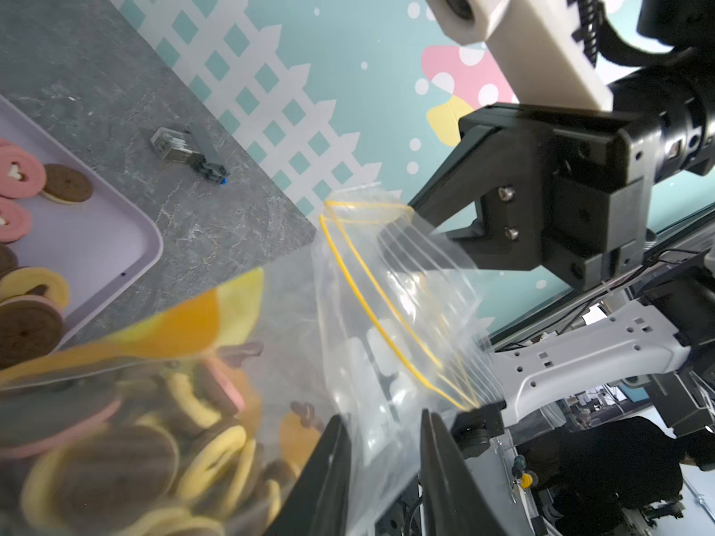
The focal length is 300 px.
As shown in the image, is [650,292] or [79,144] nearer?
[79,144]

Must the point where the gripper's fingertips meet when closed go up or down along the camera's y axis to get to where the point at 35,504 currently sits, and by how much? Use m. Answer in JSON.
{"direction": "down", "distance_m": 0.056}

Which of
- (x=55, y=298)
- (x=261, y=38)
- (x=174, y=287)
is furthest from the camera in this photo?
(x=261, y=38)

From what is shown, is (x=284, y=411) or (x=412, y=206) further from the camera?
(x=284, y=411)

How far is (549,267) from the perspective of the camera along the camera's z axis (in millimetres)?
150

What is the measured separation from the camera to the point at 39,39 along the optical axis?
1.003 feet

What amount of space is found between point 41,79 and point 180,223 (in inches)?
6.03

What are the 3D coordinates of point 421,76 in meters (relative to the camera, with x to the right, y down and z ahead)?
(0.102, -0.285, 0.461)

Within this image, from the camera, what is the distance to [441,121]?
1.604ft

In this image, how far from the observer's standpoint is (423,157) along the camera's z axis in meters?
0.520

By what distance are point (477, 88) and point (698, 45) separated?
384mm

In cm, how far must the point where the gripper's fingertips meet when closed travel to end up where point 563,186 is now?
12.1

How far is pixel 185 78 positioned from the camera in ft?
1.663

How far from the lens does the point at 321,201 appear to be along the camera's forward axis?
1.903ft

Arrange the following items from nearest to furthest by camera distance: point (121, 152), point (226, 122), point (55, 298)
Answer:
point (55, 298) → point (121, 152) → point (226, 122)

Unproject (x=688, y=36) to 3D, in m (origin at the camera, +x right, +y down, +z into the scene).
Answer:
(0.150, -0.098, 0.120)

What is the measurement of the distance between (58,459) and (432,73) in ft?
1.801

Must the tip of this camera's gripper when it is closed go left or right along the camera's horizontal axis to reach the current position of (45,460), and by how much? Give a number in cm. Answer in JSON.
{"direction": "left", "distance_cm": 16.3}

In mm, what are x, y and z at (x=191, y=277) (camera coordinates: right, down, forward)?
(-153, 7, 295)

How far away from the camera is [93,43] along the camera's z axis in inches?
14.14

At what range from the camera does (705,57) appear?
121 millimetres

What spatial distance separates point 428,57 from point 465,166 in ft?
1.369

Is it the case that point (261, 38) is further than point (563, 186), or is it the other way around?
point (261, 38)

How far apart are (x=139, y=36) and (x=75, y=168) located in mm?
304

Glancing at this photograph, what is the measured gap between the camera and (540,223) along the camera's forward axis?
0.461ft

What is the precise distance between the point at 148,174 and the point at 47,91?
91 millimetres

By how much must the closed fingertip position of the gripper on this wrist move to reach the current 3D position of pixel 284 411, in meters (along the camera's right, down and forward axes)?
(-0.056, 0.041, 0.111)
